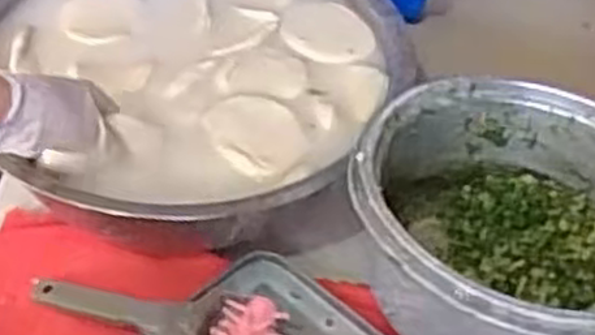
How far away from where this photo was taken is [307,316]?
2.316ft

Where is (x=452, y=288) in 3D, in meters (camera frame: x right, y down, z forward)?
(0.096, 0.075, 0.580)

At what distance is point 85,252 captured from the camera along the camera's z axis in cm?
73.4

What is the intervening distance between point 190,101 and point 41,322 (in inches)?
8.41

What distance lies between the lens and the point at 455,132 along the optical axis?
76.4cm

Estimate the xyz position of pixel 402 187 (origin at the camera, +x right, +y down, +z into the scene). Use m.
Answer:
(0.089, 0.016, 0.785)

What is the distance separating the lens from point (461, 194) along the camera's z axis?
0.796 meters

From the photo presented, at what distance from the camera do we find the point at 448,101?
2.433 feet

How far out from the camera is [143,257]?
2.415 feet

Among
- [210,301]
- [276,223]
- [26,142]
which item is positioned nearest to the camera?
[26,142]

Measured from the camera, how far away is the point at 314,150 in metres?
0.720

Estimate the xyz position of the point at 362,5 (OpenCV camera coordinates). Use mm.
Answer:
(59, -148, 846)

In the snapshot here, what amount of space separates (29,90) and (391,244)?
0.255m

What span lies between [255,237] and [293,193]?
0.116 m

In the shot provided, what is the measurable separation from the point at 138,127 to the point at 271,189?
11.6cm

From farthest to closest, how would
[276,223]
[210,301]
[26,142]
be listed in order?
1. [276,223]
2. [210,301]
3. [26,142]

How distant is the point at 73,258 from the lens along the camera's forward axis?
0.731m

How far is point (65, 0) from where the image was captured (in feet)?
2.714

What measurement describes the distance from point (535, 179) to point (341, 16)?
0.224 metres

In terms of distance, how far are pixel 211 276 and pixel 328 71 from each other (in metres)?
0.199

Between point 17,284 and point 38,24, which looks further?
point 38,24

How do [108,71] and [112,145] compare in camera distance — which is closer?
[112,145]
